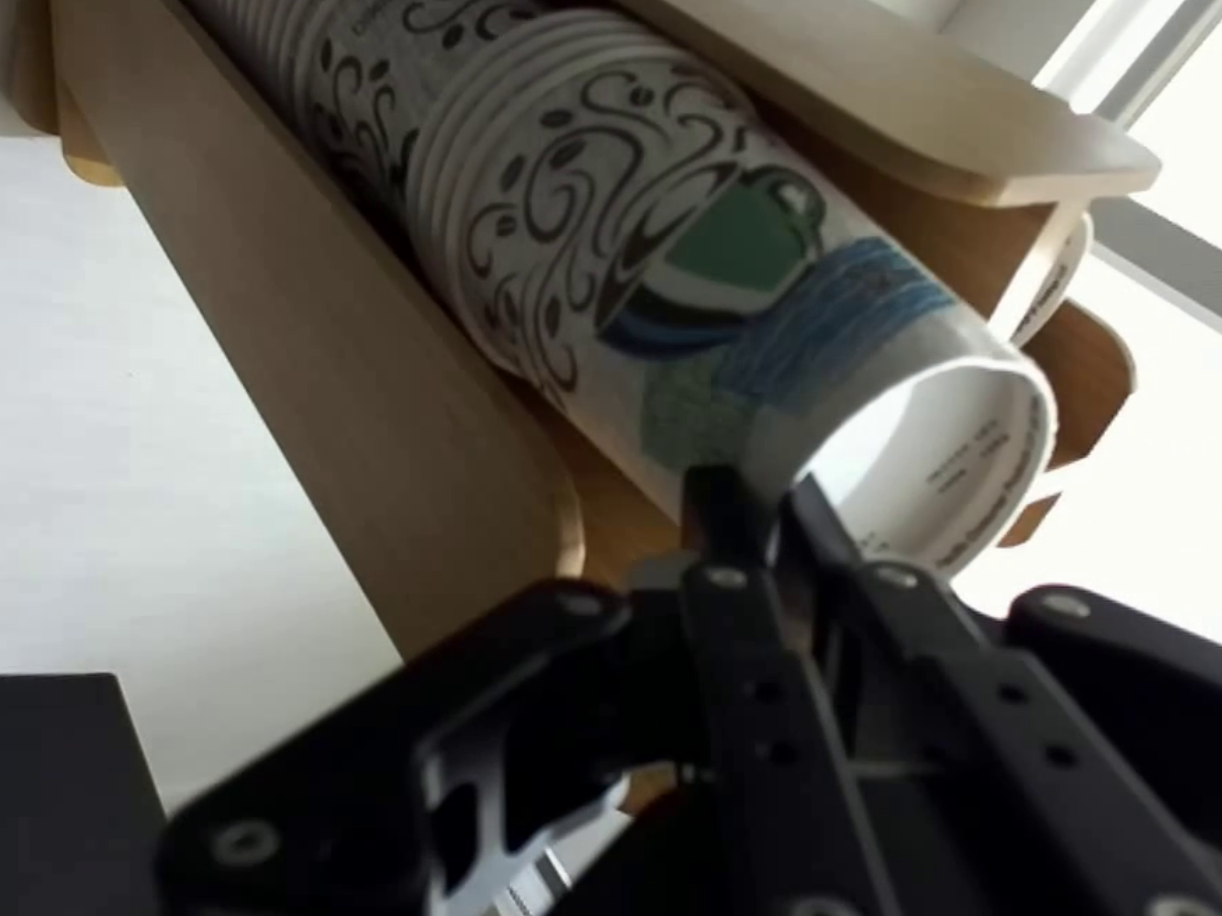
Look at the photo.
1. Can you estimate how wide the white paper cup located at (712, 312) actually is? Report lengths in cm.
6.4 cm.
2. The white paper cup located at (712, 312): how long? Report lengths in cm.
12.8 cm.
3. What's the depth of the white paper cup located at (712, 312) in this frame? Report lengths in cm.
18.1 cm.
